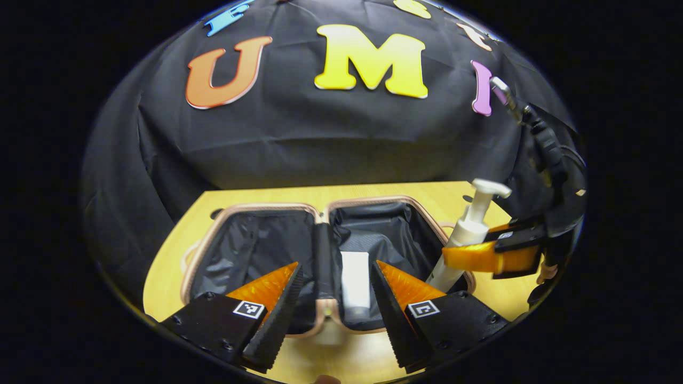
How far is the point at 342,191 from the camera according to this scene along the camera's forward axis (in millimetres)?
534

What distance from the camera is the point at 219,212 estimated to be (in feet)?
1.33

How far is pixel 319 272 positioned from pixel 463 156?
27.66 inches

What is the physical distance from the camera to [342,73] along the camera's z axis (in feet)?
1.18

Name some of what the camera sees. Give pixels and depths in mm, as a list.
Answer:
- small square black-and-white marker [249, 309]: 59 mm
- suitcase [267, 209]: 346 mm

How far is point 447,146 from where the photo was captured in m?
0.52

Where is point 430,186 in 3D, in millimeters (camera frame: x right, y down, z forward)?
(342, -36, 581)

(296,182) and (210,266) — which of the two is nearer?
(210,266)

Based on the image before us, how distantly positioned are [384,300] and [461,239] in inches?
4.68

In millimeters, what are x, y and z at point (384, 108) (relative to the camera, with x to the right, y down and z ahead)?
(130, -286, 426)

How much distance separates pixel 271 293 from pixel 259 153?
477mm

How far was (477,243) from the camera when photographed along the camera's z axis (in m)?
0.13

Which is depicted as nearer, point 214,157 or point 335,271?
point 335,271

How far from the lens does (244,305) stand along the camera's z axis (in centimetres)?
6.1

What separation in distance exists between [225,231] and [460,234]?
1.316 feet

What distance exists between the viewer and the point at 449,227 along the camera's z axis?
15.34 inches

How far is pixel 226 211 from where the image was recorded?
0.32 m

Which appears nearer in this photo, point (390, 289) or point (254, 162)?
point (390, 289)
